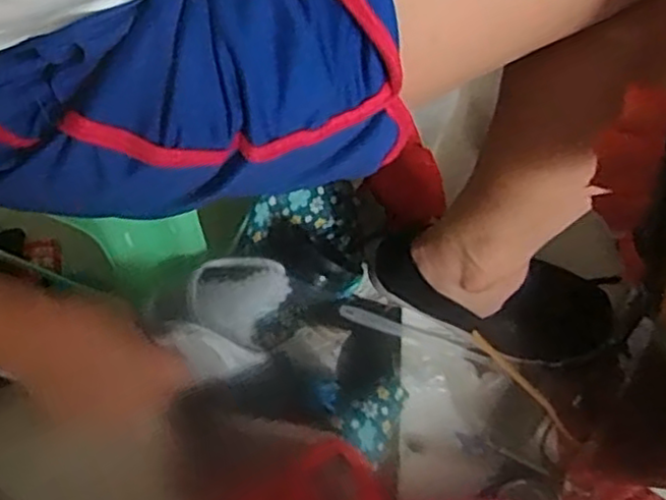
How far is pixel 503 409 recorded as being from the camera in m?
0.644

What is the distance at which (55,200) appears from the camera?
34.0 cm

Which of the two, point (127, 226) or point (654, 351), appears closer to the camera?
point (127, 226)

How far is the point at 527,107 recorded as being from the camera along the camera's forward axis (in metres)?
0.445

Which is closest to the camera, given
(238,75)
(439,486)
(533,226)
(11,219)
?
(238,75)

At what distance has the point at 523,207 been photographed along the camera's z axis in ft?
1.574

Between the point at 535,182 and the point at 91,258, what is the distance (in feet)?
1.430

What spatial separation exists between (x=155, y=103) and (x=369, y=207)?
41.9 centimetres

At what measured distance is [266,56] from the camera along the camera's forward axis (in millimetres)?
288

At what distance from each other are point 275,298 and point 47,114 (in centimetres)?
32.3

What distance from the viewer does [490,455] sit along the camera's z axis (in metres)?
0.628

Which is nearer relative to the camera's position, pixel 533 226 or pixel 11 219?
pixel 533 226

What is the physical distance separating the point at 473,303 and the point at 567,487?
178mm

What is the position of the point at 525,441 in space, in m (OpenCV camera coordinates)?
(0.170, 0.168, 0.630)

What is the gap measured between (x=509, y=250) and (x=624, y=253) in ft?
0.535

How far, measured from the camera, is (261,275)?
0.581 meters

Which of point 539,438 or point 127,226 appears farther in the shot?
point 539,438

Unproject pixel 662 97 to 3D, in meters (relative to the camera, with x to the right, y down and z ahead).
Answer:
(0.156, -0.073, 0.329)

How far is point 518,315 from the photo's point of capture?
2.113 feet

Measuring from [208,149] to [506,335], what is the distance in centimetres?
40.5

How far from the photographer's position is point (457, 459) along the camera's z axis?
0.624 m

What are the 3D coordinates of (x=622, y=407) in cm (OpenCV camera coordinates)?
(26.5, 14.3, 65.0)

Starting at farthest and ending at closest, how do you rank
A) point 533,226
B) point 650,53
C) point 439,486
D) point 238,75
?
point 439,486
point 533,226
point 650,53
point 238,75
